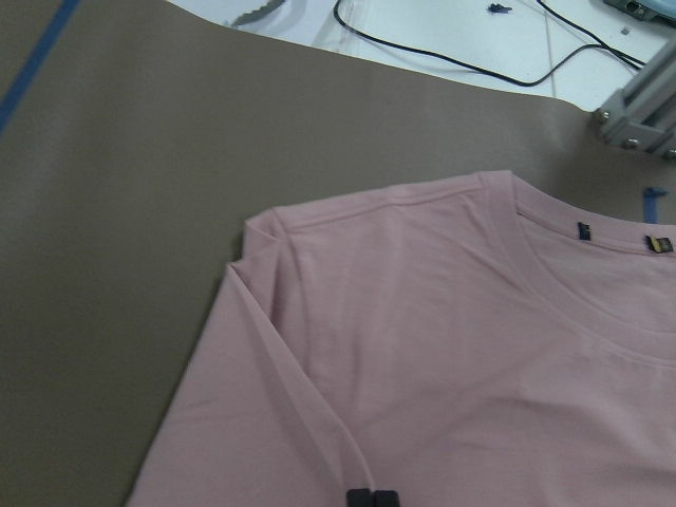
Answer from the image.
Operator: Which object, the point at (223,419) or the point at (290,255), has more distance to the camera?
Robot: The point at (290,255).
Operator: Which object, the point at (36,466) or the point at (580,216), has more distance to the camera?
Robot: The point at (580,216).
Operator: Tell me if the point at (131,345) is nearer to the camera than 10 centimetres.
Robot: No.
